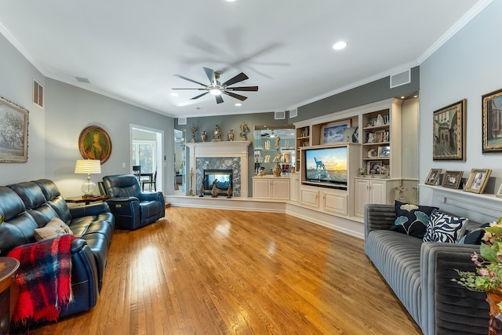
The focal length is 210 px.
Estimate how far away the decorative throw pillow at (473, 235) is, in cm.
160.9
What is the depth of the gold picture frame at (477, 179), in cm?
206.2
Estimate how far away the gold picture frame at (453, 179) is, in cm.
243.3
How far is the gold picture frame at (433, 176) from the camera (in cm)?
279.3
